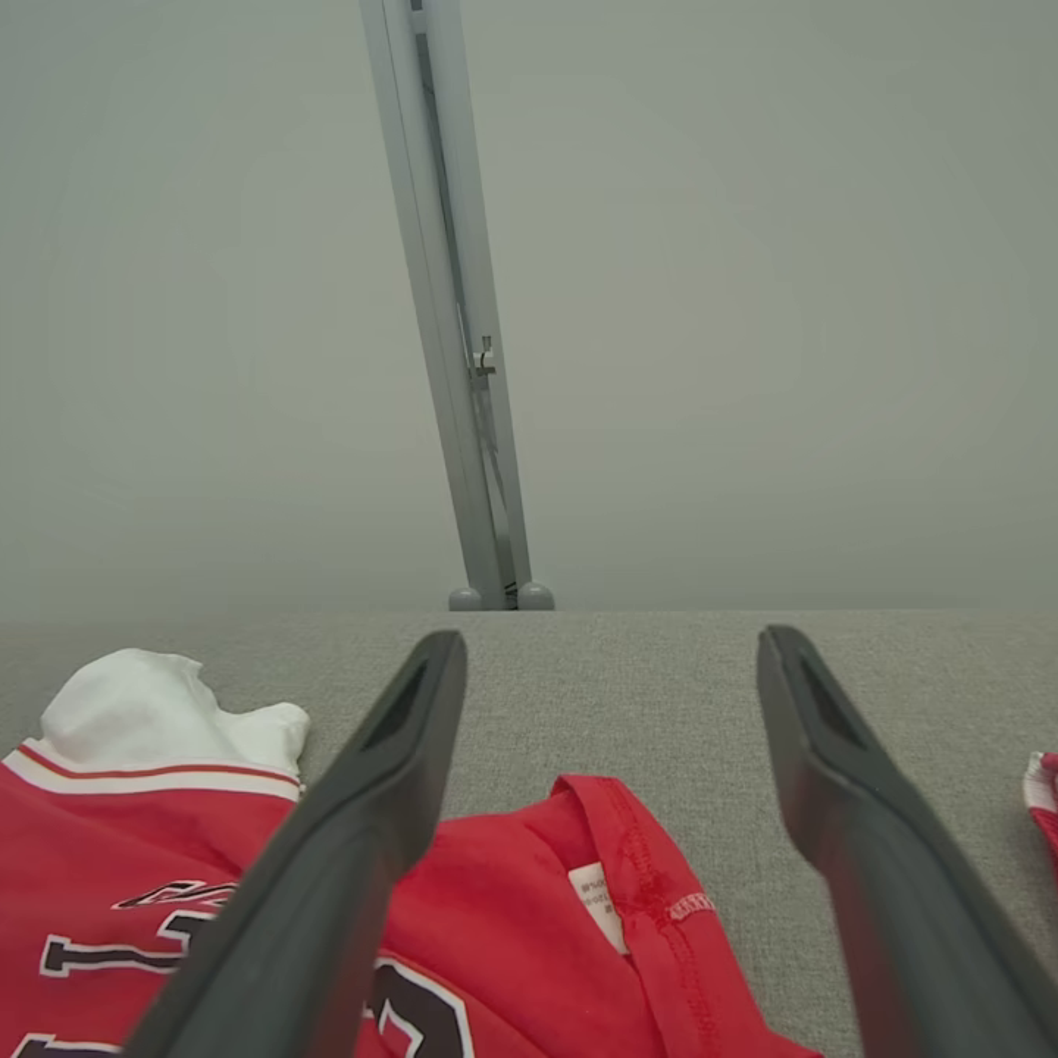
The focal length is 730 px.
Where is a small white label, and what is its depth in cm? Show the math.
Position in the image: (587, 879)
Endpoints: (584, 867), (610, 942)
Apparent span = √((610 − 584)² + (942 − 867)²) = 79 px
True span ≈ 2.5 cm
Distance = focal length × true span / apparent span = 730 × 2.5 / 79 = 23.1 cm
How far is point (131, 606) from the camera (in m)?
0.881
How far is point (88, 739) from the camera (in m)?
0.335
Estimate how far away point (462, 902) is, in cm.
23.1
